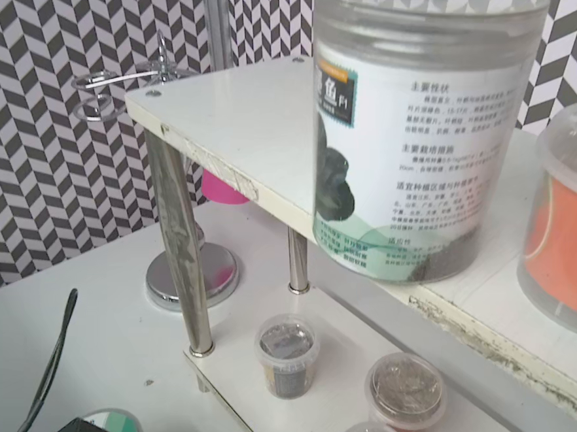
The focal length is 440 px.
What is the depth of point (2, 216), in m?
0.697
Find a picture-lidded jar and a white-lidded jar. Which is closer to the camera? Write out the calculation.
Picture-lidded jar: pixel (425, 44), depth ~ 13.6 cm
White-lidded jar: pixel (403, 387), depth ~ 43.2 cm
Compare the depths: 13.6 < 43.2
Answer: picture-lidded jar
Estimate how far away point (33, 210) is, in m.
0.726
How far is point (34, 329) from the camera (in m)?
0.632
